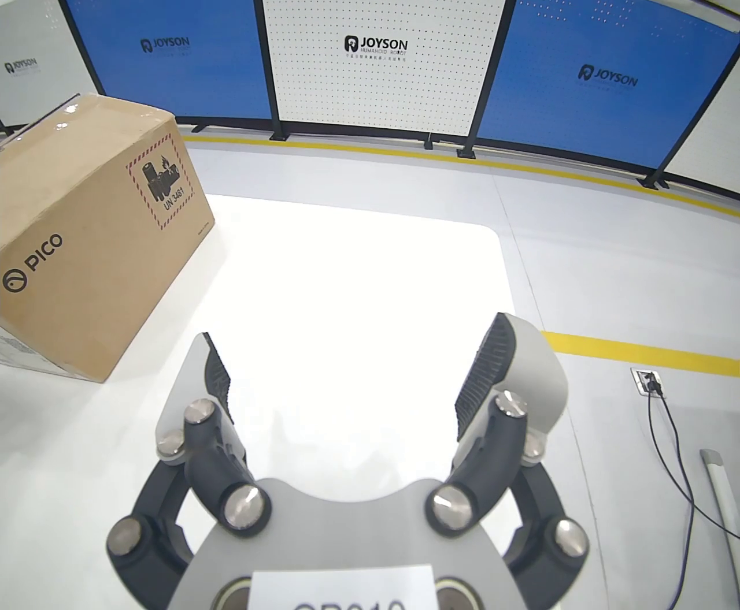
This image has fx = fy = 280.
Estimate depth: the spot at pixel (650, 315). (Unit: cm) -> Approx. 134.1 cm
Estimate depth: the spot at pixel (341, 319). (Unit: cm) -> Approx. 35.5 cm
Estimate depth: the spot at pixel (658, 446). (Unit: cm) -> Approx. 97.1 cm
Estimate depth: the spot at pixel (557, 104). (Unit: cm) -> Approx. 186.0 cm
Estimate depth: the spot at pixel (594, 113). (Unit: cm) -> Approx. 187.2 cm
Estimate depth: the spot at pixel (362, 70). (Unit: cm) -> Approx. 180.7 cm
